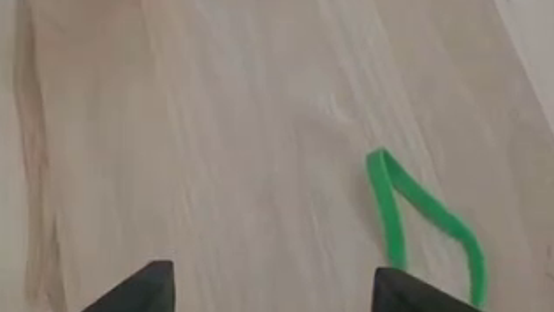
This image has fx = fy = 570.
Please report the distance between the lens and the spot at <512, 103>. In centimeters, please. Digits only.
23
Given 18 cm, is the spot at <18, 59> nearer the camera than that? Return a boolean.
False
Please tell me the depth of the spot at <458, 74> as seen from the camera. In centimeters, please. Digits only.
23
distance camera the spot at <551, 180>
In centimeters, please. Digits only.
22
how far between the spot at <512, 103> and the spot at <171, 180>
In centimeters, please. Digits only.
13
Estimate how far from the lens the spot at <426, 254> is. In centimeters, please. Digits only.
20
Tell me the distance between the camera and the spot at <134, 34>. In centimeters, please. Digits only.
23
